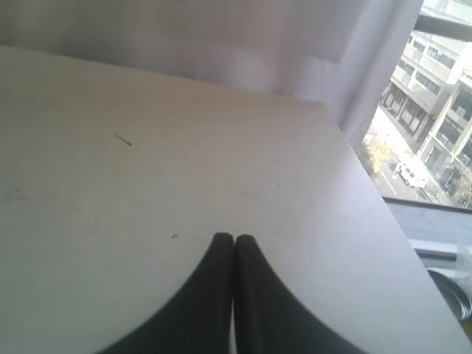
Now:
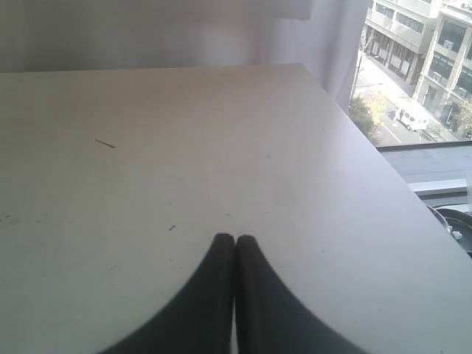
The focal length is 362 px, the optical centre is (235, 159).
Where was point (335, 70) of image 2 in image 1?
[354, 115]
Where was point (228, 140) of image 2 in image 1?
[241, 162]
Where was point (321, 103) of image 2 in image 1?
[336, 145]
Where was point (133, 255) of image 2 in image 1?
[134, 255]
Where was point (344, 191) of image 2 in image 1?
[345, 236]
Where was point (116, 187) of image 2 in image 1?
[127, 185]
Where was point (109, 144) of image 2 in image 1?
[128, 142]
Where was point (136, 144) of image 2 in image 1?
[154, 148]
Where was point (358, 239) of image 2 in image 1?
[351, 286]
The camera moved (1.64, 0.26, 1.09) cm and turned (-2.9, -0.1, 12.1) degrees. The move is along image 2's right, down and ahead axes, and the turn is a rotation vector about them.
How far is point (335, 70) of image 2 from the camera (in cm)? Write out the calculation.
Same point in image 1: (354, 115)
Lens distortion: small
With the camera's turn undone = (354, 115) rotated by (2.9, 0.1, -12.1) degrees = (342, 72)
Parallax in x = 342 - 335 = 7 px, too small to triangulate
Depth ≈ 78.6 cm
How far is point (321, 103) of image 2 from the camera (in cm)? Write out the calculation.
Same point in image 1: (336, 145)
Lens distortion: small
With the camera's turn undone = (336, 145) rotated by (2.9, 0.1, -12.1) degrees = (330, 106)
Parallax in x = 330 - 321 = 9 px, too small to triangulate
Depth ≈ 55.4 cm
